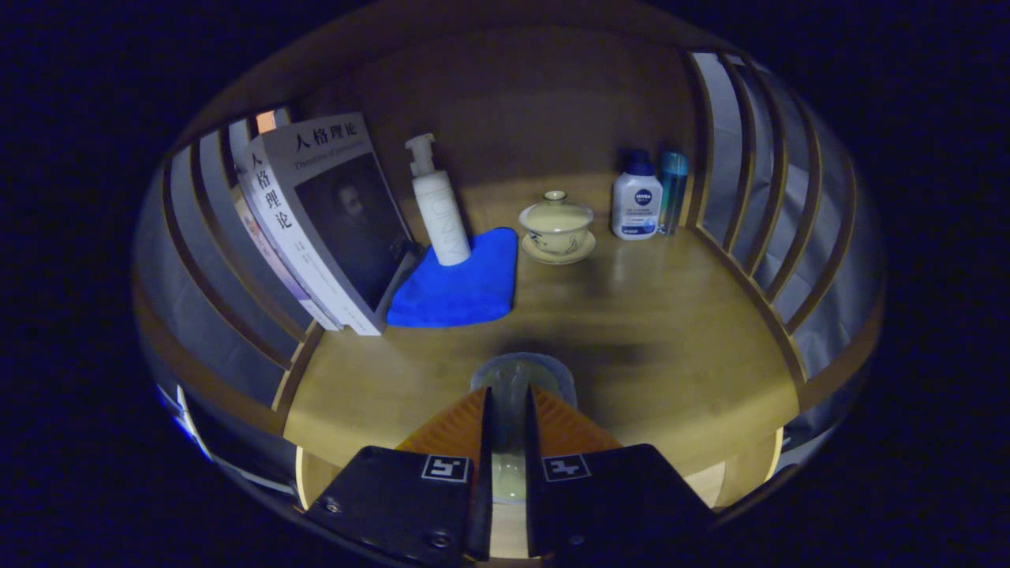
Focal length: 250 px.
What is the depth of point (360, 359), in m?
0.223
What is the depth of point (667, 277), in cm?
25.0
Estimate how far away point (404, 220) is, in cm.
32.1
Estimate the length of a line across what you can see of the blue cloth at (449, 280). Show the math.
Real size ≈ 12.7 cm
Edge pixels: (400, 288), (514, 271)
Size in pixels = √((514 − 400)² + (288 − 271)²) = 115 px
